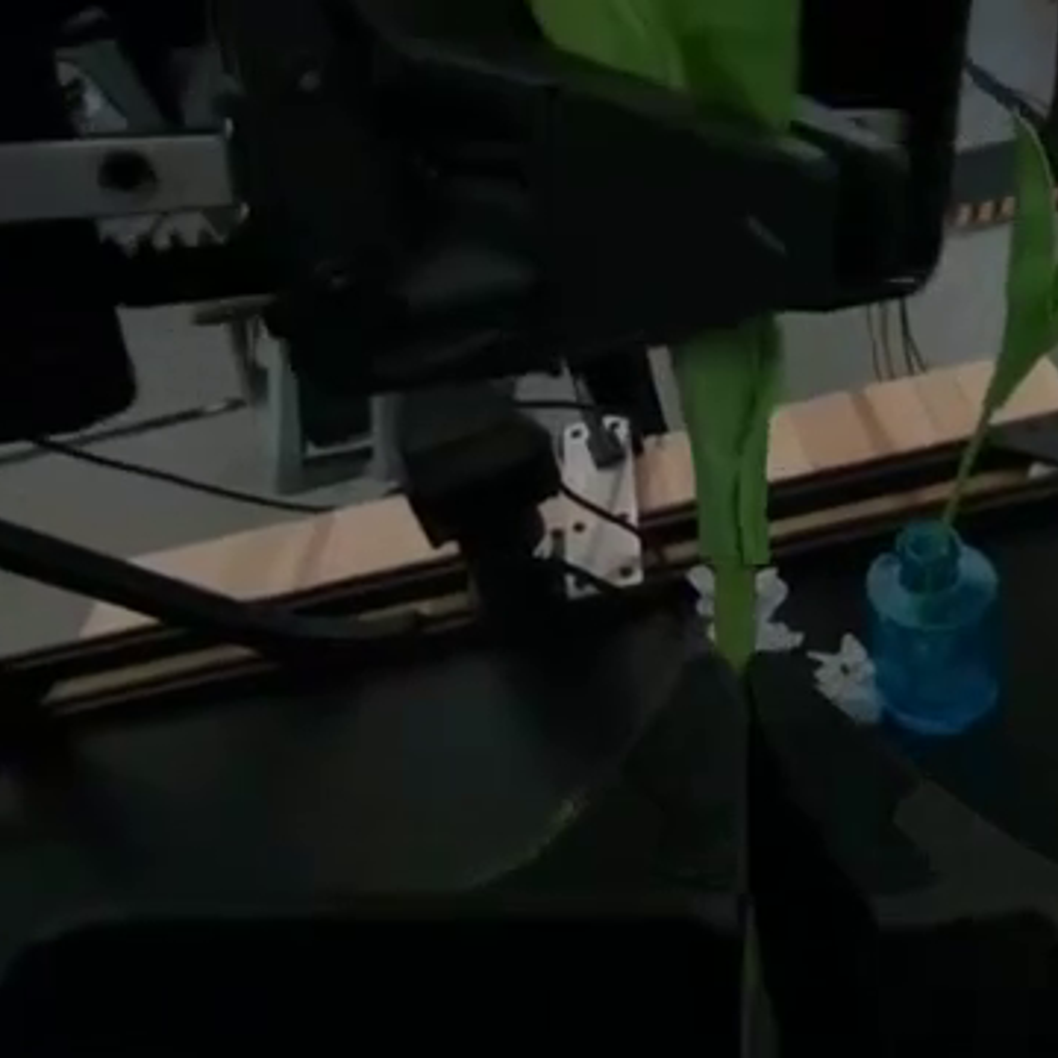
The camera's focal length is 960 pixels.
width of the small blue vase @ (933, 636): 0.059 m.
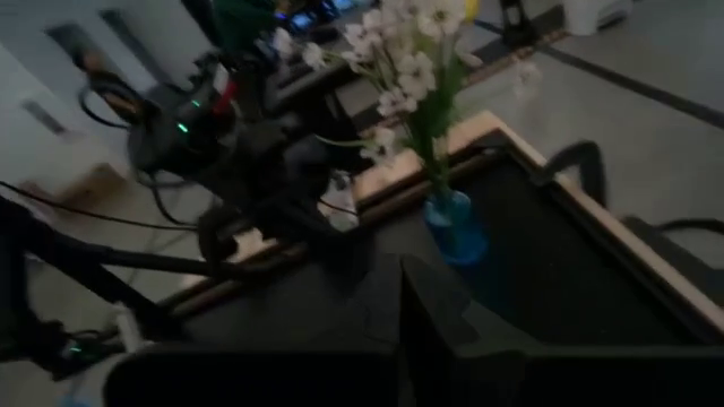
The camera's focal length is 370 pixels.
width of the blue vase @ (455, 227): 0.061 m.
